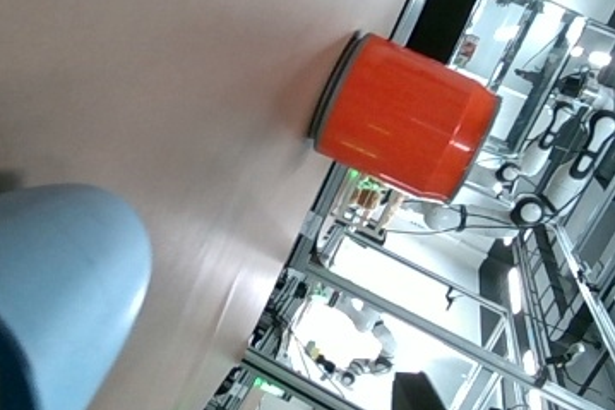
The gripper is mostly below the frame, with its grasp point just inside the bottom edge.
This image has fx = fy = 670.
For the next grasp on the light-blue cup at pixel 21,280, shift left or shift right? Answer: Compared with the jaws, the light-blue cup at pixel 21,280 is off to the left.
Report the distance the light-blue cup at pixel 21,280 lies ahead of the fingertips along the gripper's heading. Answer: The approach depth from the fingertips to the light-blue cup at pixel 21,280 is about 0.6 cm.
